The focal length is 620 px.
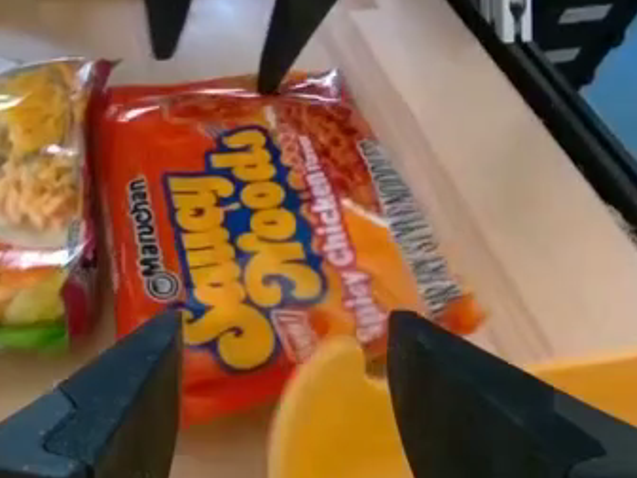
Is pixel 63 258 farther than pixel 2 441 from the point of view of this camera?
Yes

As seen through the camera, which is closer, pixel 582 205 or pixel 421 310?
pixel 421 310

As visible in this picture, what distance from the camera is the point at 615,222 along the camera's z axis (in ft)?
0.993

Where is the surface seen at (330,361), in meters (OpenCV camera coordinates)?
(0.002, 0.027, 0.140)

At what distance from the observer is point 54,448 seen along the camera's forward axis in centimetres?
5.7

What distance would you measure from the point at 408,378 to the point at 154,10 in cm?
20.8

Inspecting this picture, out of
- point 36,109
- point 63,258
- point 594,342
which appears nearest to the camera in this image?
point 63,258

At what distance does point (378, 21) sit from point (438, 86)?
5.7 centimetres

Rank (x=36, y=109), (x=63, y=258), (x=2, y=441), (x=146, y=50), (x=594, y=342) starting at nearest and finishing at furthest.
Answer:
1. (x=2, y=441)
2. (x=63, y=258)
3. (x=36, y=109)
4. (x=594, y=342)
5. (x=146, y=50)

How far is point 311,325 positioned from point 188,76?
0.157 meters

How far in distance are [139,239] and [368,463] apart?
4.03 inches

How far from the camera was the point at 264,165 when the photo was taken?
0.224 metres

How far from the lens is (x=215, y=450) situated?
0.652ft

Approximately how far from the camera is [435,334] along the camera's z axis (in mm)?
98

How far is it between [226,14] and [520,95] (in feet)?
0.533

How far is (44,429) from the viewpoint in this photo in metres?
0.061

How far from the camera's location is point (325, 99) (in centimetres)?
25.1

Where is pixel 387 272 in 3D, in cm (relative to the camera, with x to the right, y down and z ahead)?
(2.2, 1.1, 21.1)

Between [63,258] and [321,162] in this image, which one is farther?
[321,162]

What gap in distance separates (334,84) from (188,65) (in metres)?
0.082

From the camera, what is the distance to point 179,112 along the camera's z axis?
231 mm

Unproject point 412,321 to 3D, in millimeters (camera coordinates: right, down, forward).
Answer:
(15, 13, 104)

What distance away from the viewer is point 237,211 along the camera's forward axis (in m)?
0.211
